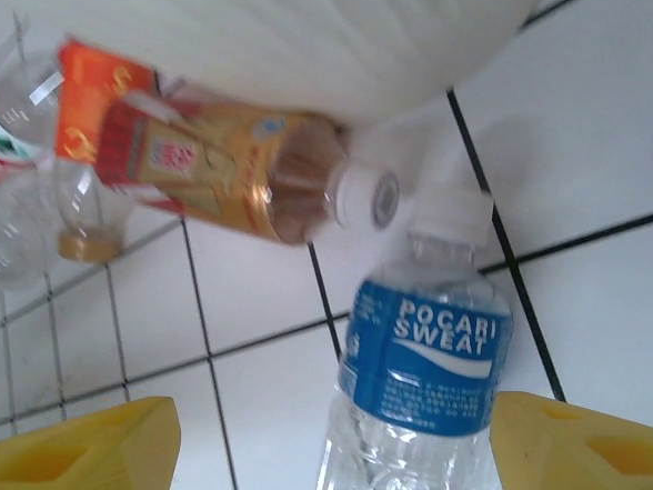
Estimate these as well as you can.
**Could you tell me how far apart the spot at pixel 552,467 and the blue-label bottle seen at 427,372 really are? Report lengths in inches.**
3.2 inches

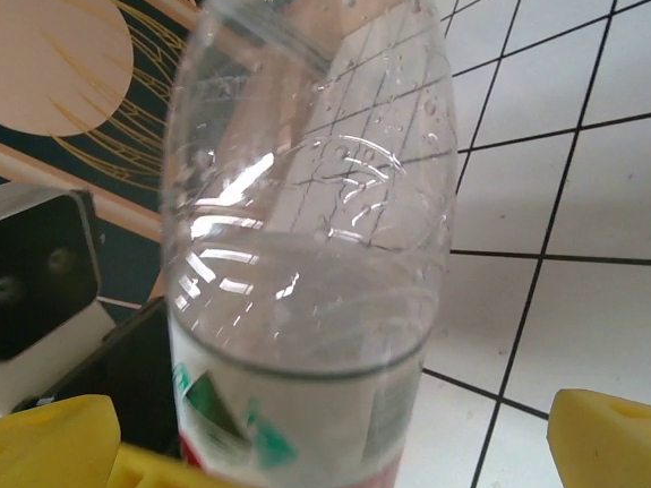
**Could you tell me how far apart the spot at pixel 566,478 and the spot at pixel 548,16 really are? Report lengths in inches.**
16.7 inches

